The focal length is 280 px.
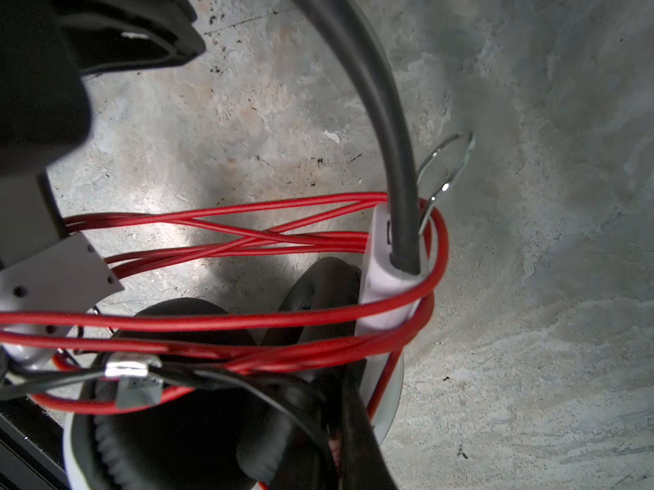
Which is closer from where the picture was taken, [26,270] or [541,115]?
[26,270]

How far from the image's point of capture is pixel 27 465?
221 mm

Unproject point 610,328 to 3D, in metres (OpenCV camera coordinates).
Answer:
(0.204, 0.057, 0.196)

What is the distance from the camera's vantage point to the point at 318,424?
0.235ft

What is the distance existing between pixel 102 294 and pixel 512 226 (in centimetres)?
23.2

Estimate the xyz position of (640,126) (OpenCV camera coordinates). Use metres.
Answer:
(0.201, -0.071, 0.172)

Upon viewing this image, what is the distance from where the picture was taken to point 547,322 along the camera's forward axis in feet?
0.641

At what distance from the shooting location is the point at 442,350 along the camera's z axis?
200 millimetres

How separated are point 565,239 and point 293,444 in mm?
213

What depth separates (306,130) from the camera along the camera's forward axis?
17.5 cm

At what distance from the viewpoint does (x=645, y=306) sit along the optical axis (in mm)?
193

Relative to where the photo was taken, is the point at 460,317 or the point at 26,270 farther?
the point at 460,317

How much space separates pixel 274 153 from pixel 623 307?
0.264m

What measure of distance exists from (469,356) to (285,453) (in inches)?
7.12

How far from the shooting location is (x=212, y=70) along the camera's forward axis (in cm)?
16.9

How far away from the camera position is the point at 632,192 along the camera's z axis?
17.9 cm

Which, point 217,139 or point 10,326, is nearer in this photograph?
point 10,326
